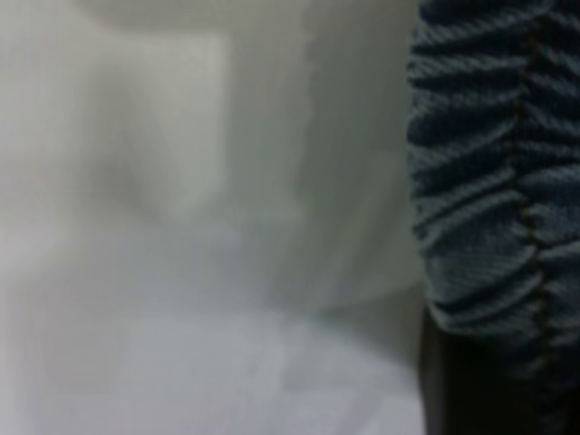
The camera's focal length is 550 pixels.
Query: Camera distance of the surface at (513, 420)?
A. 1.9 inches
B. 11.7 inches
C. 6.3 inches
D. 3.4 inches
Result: D
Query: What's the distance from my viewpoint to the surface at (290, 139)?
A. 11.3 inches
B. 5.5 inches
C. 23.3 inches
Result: B
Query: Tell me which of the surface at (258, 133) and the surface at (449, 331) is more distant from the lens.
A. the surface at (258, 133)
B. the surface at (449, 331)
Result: A
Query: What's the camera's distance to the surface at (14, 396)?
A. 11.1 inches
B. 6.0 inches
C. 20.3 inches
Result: B
